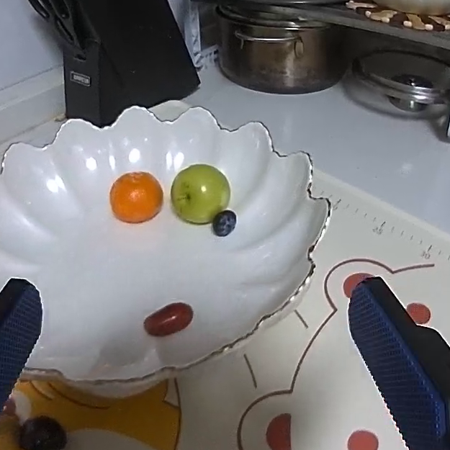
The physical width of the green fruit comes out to 0.048m.
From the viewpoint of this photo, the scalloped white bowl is 0.377m away.
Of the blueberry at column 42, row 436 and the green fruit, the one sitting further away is the green fruit.
